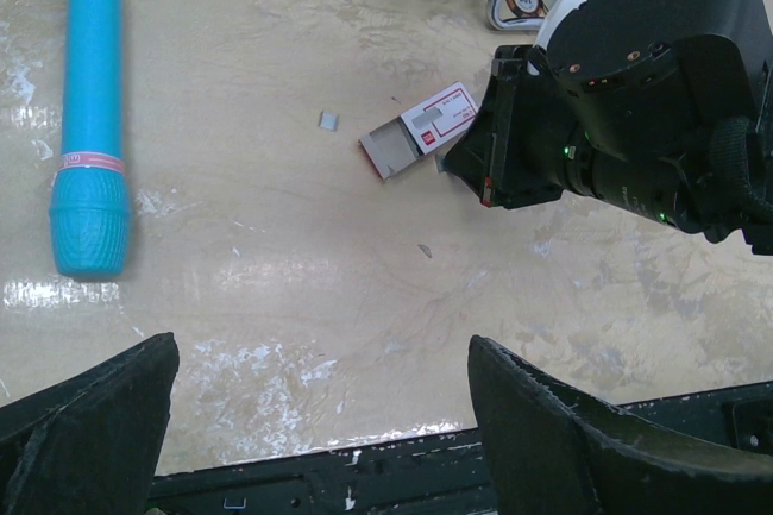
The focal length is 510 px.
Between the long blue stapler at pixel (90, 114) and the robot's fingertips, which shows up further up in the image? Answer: The long blue stapler at pixel (90, 114).
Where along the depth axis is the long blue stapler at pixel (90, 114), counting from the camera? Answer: About 0.303 m.
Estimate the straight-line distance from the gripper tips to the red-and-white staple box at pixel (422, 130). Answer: About 0.289 m.
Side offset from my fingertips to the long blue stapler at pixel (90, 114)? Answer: Left by 0.147 m.
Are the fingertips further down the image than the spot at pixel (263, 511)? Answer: No.
